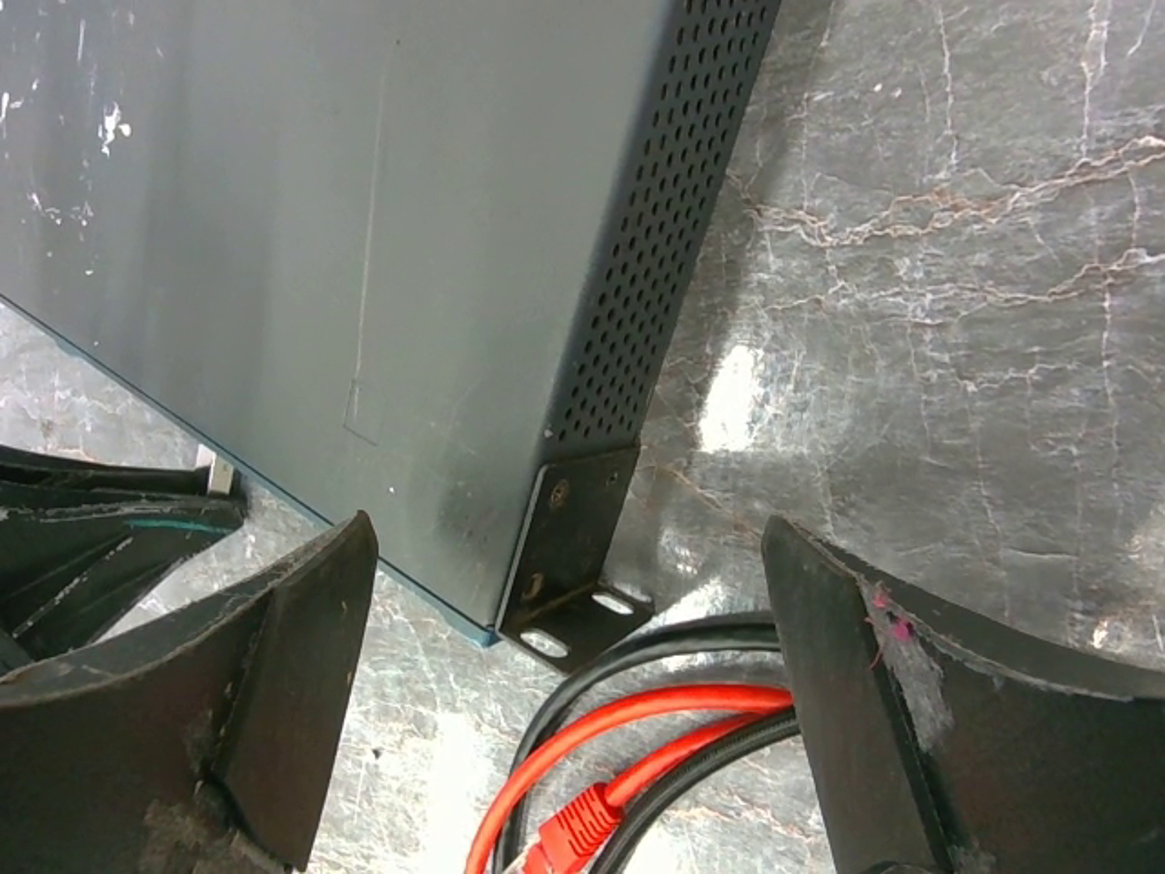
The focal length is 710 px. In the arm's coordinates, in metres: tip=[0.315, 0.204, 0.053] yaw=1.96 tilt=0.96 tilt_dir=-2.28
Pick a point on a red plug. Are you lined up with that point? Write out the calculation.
Red plug: pixel (588, 820)
Where the gripper would land if lowered straight down: (655, 513)
Error right in the image ≈ -0.013 m
Error up in the image ≈ -0.080 m
Image right, in the arm's axes = (cos(yaw), sin(yaw)) = (cos(1.96), sin(1.96)) = (-0.379, 0.925)
Image up, in the arm's axes = (-sin(yaw), cos(yaw)) = (-0.925, -0.379)
Move = error right * image right + error up * image up = -0.013 * (-0.379, 0.925) + (-0.080) * (-0.925, -0.379) = (0.079, 0.018) m
New position = tip + move = (0.315, 0.204) + (0.079, 0.018) = (0.394, 0.222) m
Distance to move = sqrt(0.079^2 + 0.018^2) = 0.081 m
Lined up (within 0.02 m)? 0.081 >= 0.02, so no
